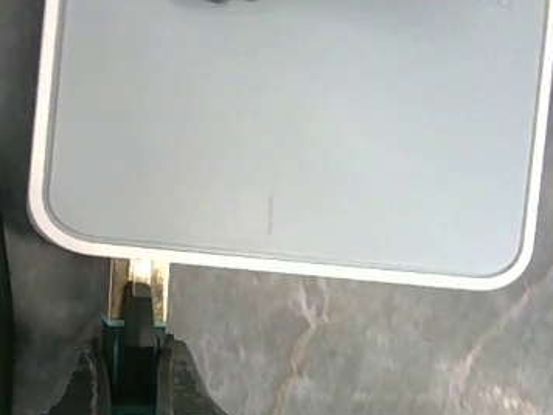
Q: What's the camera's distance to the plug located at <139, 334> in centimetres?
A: about 12.1 cm
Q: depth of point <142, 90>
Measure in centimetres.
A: about 12.1 cm
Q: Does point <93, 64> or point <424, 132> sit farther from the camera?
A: point <424, 132>
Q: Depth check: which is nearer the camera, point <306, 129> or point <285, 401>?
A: point <306, 129>
